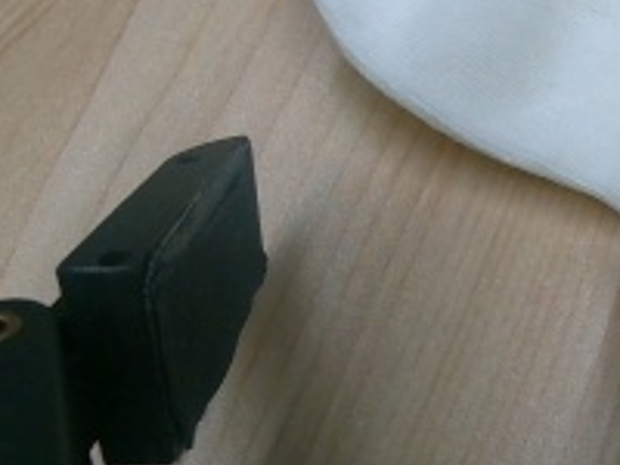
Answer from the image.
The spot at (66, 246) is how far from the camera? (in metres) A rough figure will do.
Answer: approximately 0.11 m
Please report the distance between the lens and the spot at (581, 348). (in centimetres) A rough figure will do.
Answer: approximately 9 cm
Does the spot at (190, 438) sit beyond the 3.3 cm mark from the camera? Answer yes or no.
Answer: yes
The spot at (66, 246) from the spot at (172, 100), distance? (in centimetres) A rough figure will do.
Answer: approximately 3 cm
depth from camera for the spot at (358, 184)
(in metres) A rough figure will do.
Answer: approximately 0.11 m
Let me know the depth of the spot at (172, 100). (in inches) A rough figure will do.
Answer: approximately 5 in
